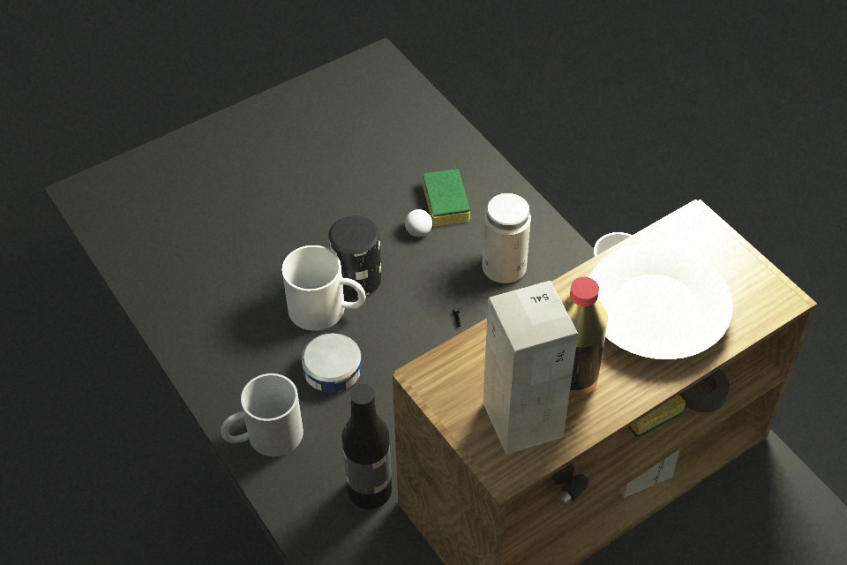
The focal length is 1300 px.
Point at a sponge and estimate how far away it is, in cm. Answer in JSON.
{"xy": [445, 198], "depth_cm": 205.1}
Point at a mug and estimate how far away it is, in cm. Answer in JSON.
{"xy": [316, 274], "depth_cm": 195.5}
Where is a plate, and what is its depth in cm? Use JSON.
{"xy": [663, 301], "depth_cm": 156.8}
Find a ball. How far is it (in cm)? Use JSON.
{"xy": [418, 222], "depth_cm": 200.9}
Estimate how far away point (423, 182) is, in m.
2.096
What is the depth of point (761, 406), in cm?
176.3
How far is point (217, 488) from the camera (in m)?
2.575
